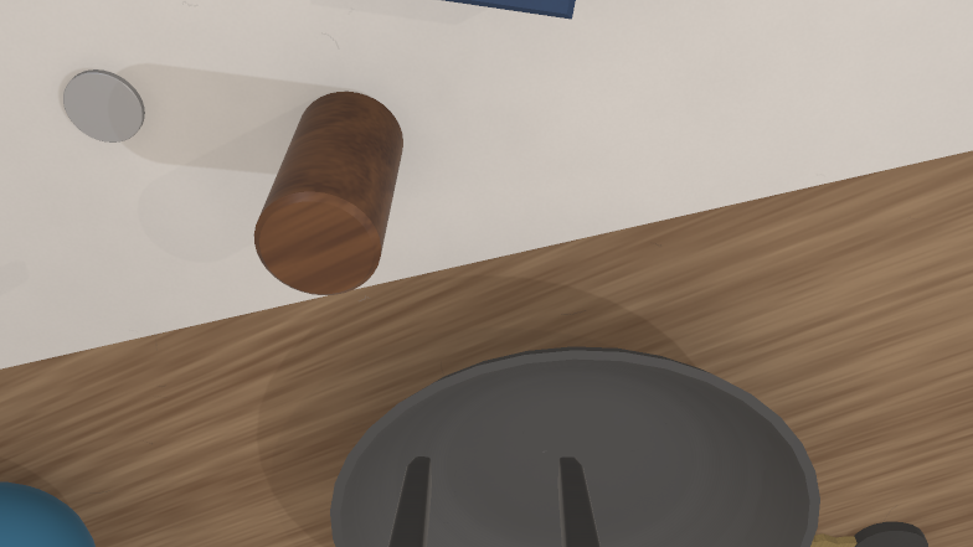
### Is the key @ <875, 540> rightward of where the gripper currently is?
yep

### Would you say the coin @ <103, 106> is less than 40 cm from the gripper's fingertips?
yep

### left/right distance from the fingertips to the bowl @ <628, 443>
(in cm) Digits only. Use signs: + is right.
3.9

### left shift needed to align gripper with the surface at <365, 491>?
yep

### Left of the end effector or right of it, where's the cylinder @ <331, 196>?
left

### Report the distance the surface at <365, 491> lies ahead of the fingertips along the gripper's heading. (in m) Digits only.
0.120

